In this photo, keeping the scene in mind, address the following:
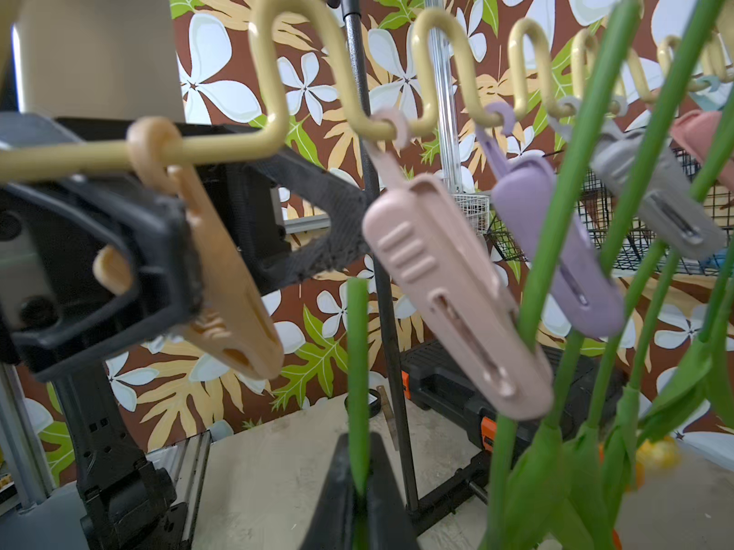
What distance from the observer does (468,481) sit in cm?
44.5

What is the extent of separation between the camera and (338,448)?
3.37 inches

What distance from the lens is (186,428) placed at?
2.230 ft

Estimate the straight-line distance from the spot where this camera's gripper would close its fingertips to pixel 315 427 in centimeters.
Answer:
62.5

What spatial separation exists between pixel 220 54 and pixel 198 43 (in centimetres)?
4.2

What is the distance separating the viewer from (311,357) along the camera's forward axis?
77.5 centimetres

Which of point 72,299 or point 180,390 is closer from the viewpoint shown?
point 72,299

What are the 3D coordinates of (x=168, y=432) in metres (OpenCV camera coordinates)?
(-0.439, 0.324, 0.666)

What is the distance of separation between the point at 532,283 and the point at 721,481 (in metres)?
0.587

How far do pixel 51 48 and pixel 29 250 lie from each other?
61 millimetres

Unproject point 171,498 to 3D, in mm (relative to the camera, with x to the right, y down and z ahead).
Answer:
(-271, 288, 418)

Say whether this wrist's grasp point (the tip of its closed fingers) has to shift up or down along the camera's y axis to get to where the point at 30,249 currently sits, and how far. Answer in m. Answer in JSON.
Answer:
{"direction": "up", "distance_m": 0.056}

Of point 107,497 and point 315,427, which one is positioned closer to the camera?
point 107,497

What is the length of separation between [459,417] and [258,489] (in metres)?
0.362

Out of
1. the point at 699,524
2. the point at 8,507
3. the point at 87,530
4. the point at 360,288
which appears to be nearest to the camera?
the point at 360,288

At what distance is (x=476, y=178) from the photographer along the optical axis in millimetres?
796

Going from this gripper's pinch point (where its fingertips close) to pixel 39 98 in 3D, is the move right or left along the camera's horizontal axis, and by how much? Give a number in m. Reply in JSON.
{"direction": "left", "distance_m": 0.098}

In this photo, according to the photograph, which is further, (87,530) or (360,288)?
(87,530)

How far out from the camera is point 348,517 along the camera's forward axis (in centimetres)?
6.5

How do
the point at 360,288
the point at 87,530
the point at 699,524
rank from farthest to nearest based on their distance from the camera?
the point at 699,524
the point at 87,530
the point at 360,288

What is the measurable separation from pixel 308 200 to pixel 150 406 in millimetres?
761

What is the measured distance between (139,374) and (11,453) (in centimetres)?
21.6

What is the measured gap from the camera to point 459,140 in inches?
32.45

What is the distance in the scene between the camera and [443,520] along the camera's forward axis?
41.8 cm

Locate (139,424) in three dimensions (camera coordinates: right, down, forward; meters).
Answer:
(-0.486, 0.297, 0.642)

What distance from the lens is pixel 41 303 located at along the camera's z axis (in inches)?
3.12

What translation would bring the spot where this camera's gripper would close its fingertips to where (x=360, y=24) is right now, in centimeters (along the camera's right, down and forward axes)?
(-0.4, -28.0, 20.7)
